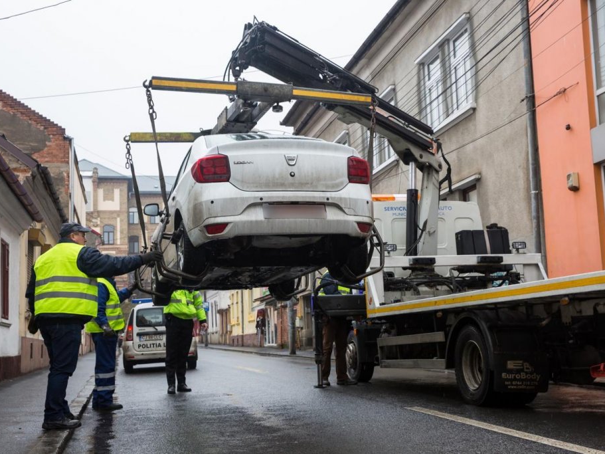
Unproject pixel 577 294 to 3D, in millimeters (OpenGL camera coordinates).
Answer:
(2250, -549, -6602)

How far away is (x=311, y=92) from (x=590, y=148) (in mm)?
7480

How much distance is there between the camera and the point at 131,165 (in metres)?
8.04

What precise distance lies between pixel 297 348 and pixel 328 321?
23.0 meters

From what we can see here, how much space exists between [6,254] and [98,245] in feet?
165

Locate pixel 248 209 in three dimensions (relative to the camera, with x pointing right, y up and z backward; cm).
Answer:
(-44, 15, -656)

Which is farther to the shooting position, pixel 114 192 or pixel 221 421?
pixel 114 192

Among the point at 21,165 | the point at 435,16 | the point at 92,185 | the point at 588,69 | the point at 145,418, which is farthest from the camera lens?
the point at 92,185

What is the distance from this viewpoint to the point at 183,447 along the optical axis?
6.40 meters

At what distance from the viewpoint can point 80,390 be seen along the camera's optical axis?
12.0 m

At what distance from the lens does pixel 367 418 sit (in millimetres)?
7740

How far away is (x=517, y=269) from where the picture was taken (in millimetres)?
11014

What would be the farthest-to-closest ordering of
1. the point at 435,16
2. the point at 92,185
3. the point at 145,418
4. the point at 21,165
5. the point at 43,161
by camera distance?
the point at 92,185 > the point at 43,161 > the point at 21,165 > the point at 435,16 > the point at 145,418

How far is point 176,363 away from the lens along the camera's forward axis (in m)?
11.7

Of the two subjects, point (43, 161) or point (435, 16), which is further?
point (43, 161)

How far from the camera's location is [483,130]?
57.3ft

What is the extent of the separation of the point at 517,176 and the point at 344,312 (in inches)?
248

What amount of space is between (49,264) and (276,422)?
2.65 meters

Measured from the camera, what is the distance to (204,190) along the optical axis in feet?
21.8

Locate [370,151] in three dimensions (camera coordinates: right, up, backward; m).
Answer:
(0.67, 0.75, -8.01)

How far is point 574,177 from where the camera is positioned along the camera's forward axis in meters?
14.0

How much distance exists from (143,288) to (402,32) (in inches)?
629

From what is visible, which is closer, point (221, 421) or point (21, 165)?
point (221, 421)
